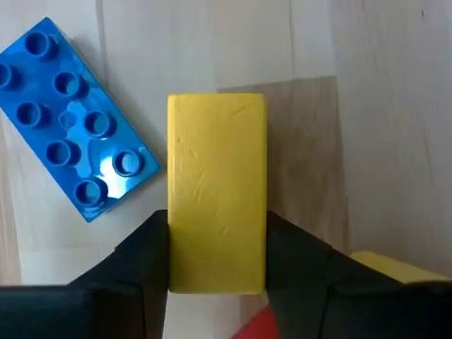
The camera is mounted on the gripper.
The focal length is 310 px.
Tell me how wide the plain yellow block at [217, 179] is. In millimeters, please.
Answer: Roughly 28 mm
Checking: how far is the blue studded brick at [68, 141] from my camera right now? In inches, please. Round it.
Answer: Roughly 4 in
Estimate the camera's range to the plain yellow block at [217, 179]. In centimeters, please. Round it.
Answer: Roughly 9 cm
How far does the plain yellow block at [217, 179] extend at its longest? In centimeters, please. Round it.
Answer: Roughly 6 cm
